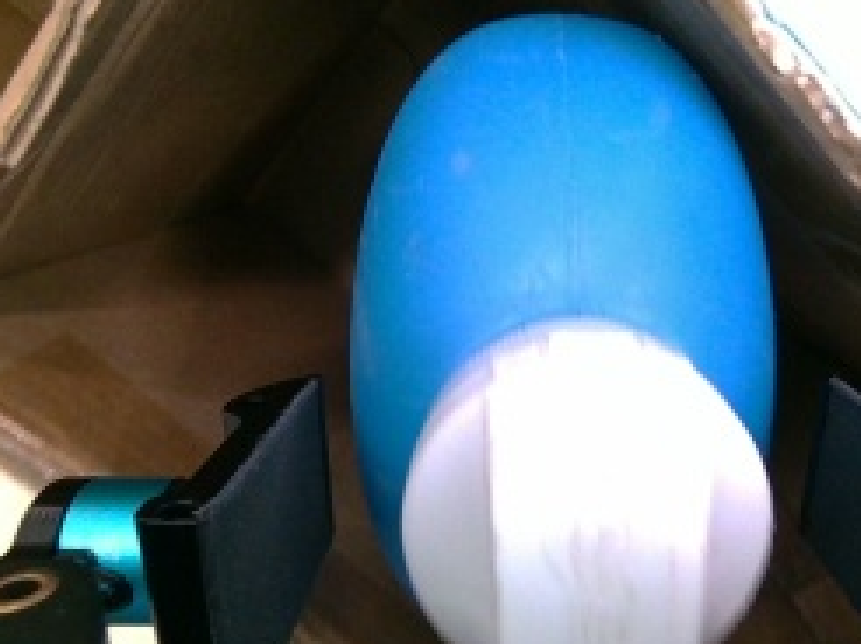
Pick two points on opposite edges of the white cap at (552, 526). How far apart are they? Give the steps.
Actual span ≈ 2.7 cm
Edge pixels: (415, 457), (737, 619)
Apparent span = sqrt((737 - 415)^2 + (619 - 457)^2) = 360 px
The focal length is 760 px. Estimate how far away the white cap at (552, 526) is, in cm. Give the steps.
Distance = focal length * actual span / apparent span = 760 * 2.7 / 360 = 5.7 cm
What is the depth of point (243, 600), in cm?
7.3
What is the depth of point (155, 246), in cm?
16.0
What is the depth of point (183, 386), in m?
0.129
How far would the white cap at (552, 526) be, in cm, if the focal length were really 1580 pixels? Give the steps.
Distance = focal length * actual span / apparent span = 1580 * 2.7 / 360 = 11.8 cm
